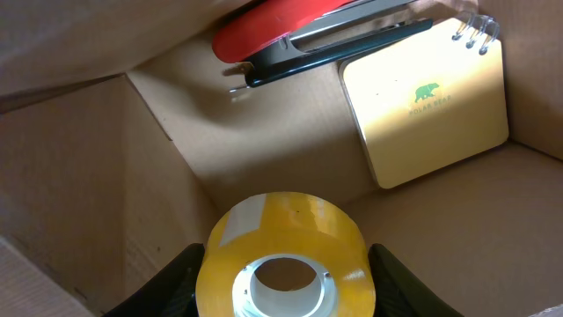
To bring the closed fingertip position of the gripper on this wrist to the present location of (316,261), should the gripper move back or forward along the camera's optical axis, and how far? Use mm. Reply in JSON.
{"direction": "back", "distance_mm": 24}

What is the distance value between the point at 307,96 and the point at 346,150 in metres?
0.041

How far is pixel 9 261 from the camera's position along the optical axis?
6.7cm

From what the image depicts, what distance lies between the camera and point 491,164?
6.35 inches

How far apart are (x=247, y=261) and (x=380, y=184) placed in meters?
0.124

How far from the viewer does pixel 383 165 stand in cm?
16.9

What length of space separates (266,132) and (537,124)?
14.2 cm

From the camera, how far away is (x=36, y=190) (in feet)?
0.250

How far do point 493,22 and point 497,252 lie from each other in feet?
0.362

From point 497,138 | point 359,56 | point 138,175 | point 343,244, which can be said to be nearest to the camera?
point 343,244

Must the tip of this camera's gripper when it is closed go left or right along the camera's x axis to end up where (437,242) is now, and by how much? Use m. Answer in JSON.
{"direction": "right", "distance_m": 0.075}

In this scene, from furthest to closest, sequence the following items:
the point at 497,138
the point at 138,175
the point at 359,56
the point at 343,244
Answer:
1. the point at 497,138
2. the point at 359,56
3. the point at 138,175
4. the point at 343,244

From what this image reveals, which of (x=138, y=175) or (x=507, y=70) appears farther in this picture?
(x=507, y=70)

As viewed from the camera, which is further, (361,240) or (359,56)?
(359,56)

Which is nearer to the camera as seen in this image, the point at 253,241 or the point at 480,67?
the point at 253,241

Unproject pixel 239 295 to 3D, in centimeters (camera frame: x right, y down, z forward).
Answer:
(-1.2, 3.8, 7.8)

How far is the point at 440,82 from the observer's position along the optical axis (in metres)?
0.148

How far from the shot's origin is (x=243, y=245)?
0.235ft

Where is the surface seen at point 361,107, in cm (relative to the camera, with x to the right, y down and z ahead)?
(4.1, -2.7, 15.2)

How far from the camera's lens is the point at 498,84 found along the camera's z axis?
151 millimetres

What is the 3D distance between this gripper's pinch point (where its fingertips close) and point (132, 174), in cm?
7.0

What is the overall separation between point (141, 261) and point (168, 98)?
0.088 meters

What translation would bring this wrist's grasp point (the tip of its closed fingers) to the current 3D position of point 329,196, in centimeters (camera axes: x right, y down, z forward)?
(3.1, -0.9, 9.0)

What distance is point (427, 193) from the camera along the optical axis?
0.164 m

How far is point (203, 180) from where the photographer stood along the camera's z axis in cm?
17.4

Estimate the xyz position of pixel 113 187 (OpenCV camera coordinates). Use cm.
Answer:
(-6.2, 1.1, 10.3)

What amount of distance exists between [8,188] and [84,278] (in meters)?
0.030
